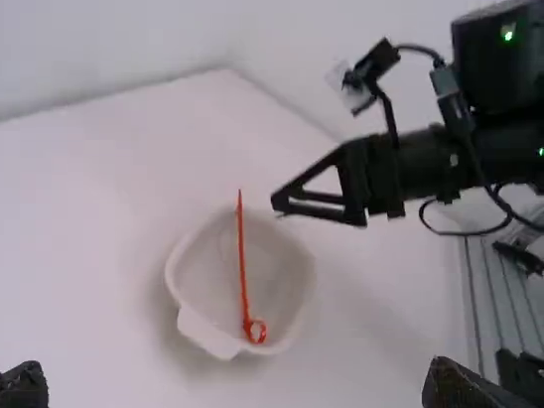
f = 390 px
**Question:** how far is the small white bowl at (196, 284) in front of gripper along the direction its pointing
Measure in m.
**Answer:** 0.277

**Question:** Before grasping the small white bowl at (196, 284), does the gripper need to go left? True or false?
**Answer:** True

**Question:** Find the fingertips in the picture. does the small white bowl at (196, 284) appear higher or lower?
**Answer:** Higher

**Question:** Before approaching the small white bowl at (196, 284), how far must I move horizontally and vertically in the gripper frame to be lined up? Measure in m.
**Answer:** left: 0.042, down: 0.151

